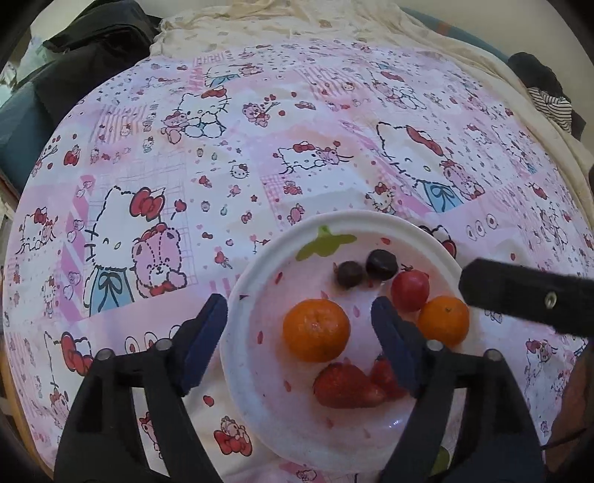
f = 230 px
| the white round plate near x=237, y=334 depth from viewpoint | 0.132 meters. |
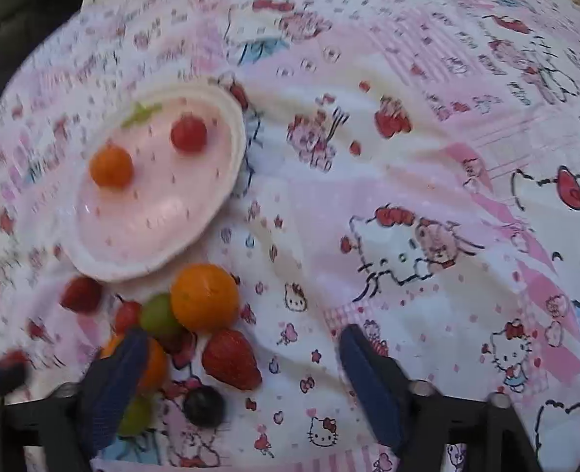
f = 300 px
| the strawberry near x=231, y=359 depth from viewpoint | 0.152 meters. |
